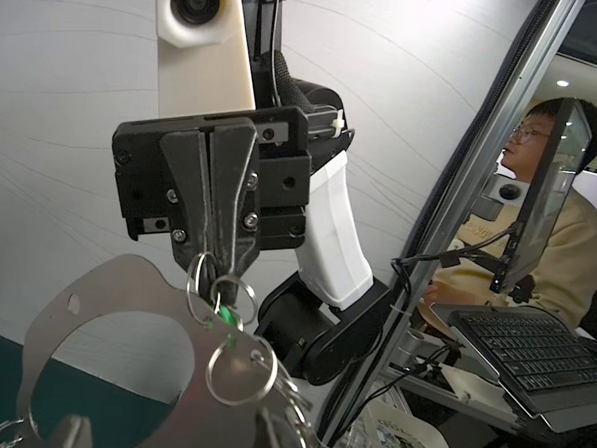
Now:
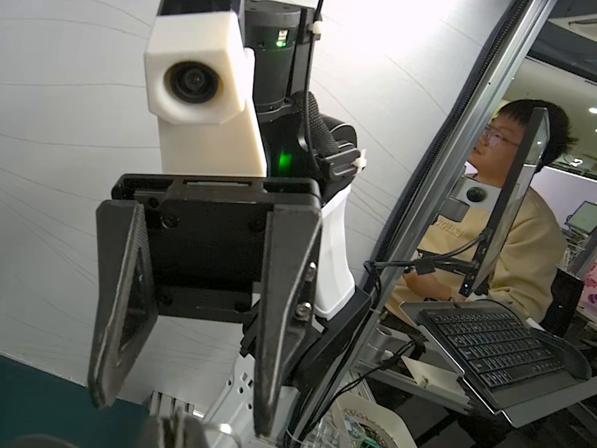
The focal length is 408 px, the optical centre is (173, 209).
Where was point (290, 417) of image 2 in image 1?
[319, 423]
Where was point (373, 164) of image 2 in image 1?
[399, 163]
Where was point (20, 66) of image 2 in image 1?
[55, 75]
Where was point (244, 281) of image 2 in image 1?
moved
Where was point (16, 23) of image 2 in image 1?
[51, 36]
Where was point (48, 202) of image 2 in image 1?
[79, 203]
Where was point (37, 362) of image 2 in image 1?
[68, 359]
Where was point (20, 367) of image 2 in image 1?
[51, 362]
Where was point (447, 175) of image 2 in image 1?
[478, 172]
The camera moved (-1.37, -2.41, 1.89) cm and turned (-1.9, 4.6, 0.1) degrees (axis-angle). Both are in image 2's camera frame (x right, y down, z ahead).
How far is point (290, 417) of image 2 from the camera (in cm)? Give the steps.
Same point in image 1: (319, 423)
Lens distortion: small, but non-square pixels can throw off triangulation
Depth ≈ 81.4 cm
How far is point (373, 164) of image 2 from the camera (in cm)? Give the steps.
Same point in image 1: (399, 163)
Lens distortion: small
Corrected for the turn = (399, 163) rotated by (1.9, -4.6, -0.1) degrees = (359, 151)
Shift in x = 359 - 373 = -14 px
Pixels from centre = 359 - 173 = 186 px
Depth = (focal length * move right - pixels from centre * move ahead) / shift = (408 * (-1.37) - 186 * 1.89) / (-14) = (-558.96 - 351.54) / (-14) = -910.5 / (-14) = 65.0 cm
